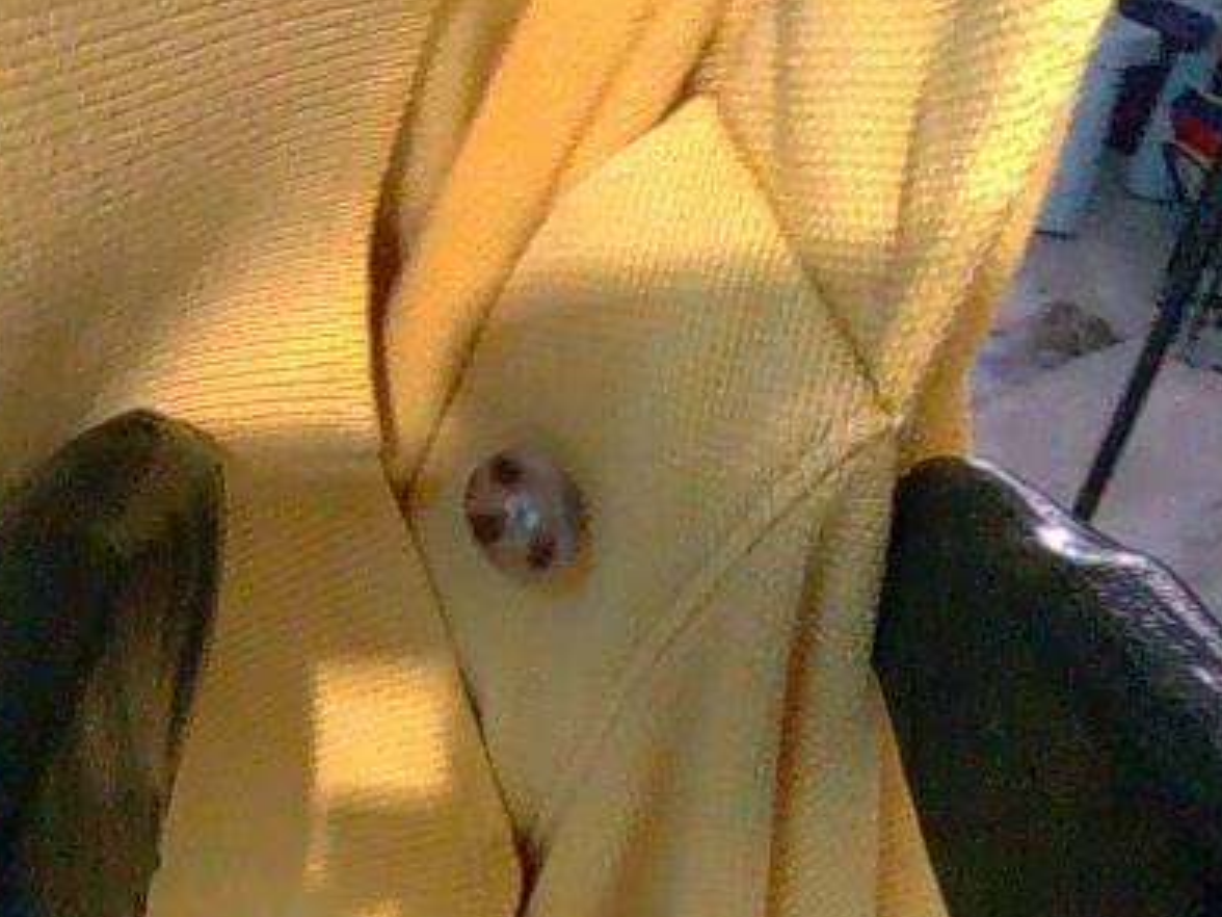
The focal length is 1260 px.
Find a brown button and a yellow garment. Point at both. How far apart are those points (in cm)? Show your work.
Brown button: at (525, 506), depth ≈ 10.6 cm
Yellow garment: at (38, 45), depth ≈ 7.2 cm
Difference across the image ≈ 4.1 cm
Depth difference = 10.6 − 7.2 = 3.4 cm
Straight-line distance = √(difference across the image² + depth difference²) = √(4.1² + 3.4²) = 5.3 cm
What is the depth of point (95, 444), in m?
0.088
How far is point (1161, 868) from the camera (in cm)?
6.2
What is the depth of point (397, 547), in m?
0.112
